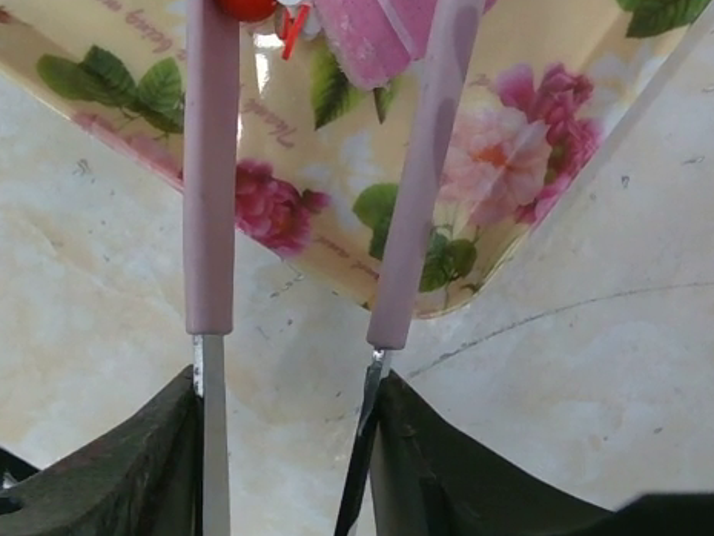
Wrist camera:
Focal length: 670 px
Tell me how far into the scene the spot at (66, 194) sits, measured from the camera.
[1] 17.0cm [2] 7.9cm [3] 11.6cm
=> [1]
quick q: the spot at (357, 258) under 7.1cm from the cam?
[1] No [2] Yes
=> [1]
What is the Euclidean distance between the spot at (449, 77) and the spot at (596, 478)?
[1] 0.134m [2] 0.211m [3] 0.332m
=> [1]
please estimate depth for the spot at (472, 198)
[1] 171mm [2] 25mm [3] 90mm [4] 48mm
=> [1]
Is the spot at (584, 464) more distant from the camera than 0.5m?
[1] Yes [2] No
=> [2]
